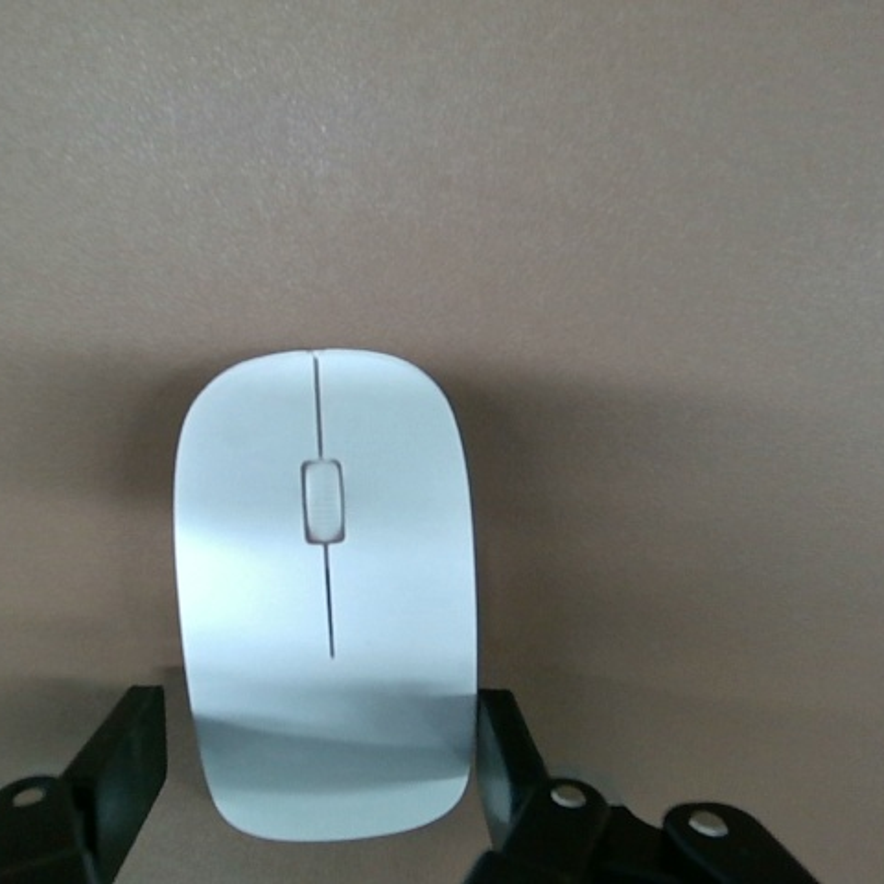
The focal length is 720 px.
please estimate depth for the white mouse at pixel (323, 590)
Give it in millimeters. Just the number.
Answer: 138
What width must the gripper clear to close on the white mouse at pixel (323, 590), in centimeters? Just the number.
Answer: 5.9
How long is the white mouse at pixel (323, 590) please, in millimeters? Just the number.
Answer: 104
